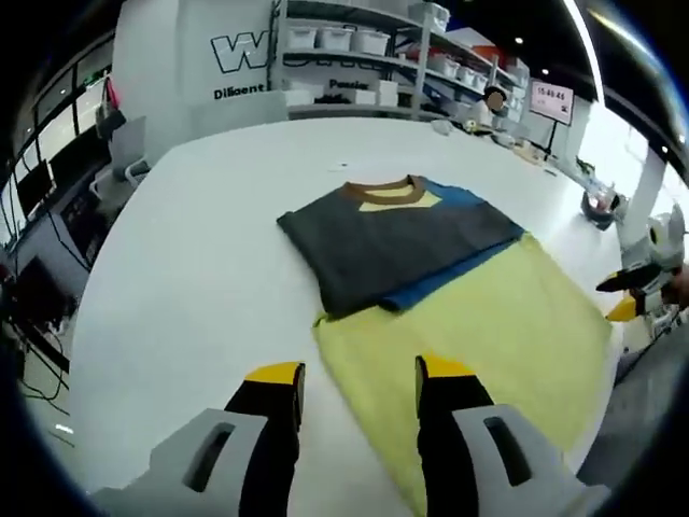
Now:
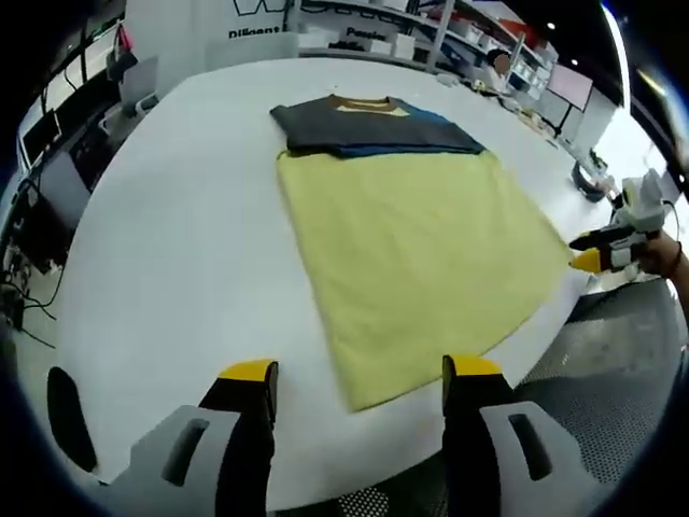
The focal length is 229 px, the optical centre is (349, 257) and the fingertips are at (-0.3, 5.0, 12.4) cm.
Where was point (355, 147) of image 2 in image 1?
[408, 288]
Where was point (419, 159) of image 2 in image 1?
[473, 284]
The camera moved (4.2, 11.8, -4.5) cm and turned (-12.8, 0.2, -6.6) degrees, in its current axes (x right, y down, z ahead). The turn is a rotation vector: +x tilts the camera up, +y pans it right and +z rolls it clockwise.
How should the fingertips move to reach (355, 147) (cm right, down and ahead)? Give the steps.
In image 1: (408, 288)
Lens distortion: too large to triangulate
Depth by eye ≈ 24.4 cm
Right of the camera ≈ 0.7 cm
Down from the camera ≈ -12.9 cm
Offset = (right, down, depth) - fingertips = (0.7, -12.9, 24.4) - (-0.3, 5.0, 12.4) = (1.0, -17.9, 12.0) cm
Between the fingers? no
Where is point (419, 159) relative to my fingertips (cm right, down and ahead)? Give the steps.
In image 1: (473, 284)
Lens distortion: too large to triangulate
Depth by eye ≈ 26.3 cm
Right of the camera ≈ 8.9 cm
Down from the camera ≈ -12.5 cm
Offset = (right, down, depth) - fingertips = (8.9, -12.5, 26.3) - (-0.3, 5.0, 12.4) = (9.2, -17.5, 13.9) cm
Between the fingers? no
